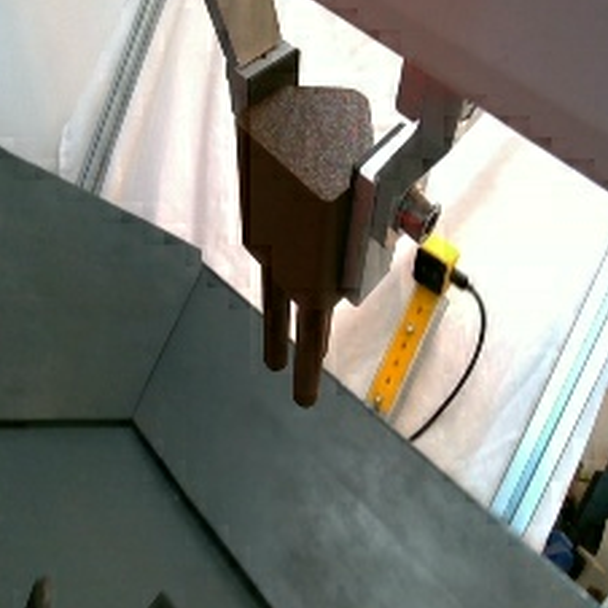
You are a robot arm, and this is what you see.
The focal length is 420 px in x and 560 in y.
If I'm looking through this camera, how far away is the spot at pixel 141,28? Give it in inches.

Roughly 37.9 inches.

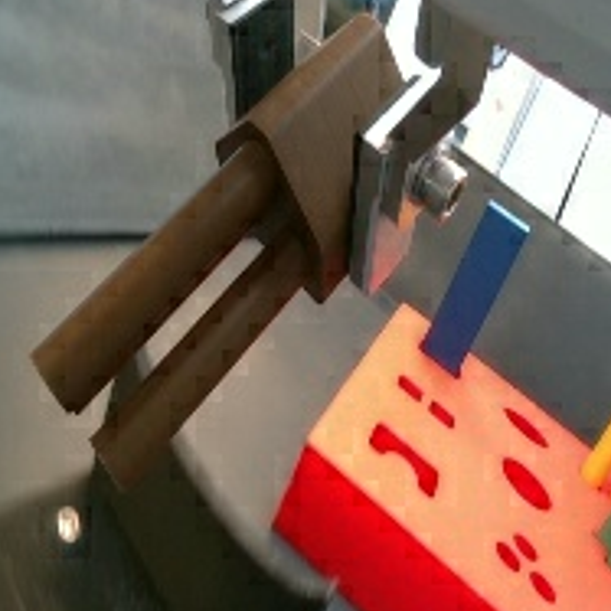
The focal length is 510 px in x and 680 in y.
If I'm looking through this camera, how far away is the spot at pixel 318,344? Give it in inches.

Roughly 17.7 inches.

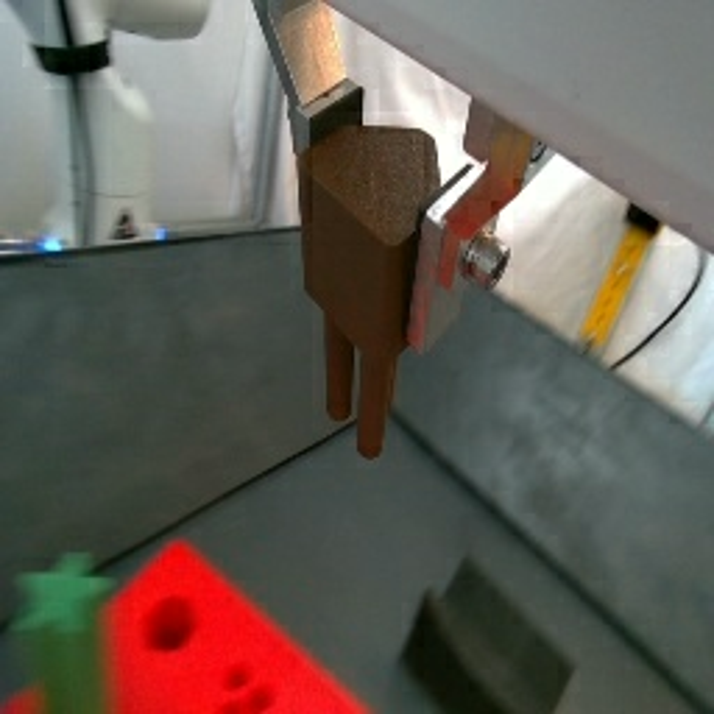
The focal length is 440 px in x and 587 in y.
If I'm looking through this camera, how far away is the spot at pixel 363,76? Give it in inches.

Roughly 34.0 inches.

